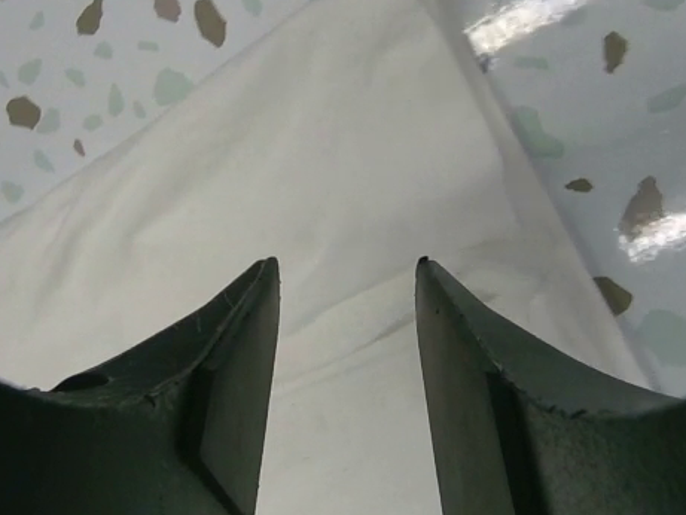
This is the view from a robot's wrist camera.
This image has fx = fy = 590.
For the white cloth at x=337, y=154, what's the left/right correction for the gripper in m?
0.004 metres to the left.
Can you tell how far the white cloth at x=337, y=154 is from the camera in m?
Somewhere near 0.230 metres.
